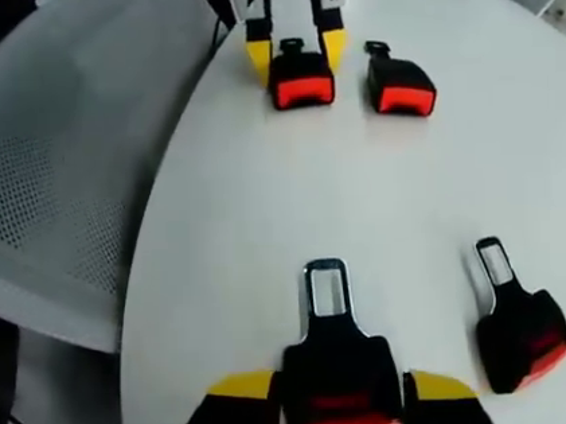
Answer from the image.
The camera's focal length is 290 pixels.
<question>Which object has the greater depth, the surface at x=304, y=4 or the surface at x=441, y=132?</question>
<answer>the surface at x=304, y=4</answer>
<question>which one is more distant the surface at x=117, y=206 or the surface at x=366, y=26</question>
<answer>the surface at x=366, y=26</answer>
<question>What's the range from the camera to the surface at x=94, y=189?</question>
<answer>roughly 18.0cm</answer>
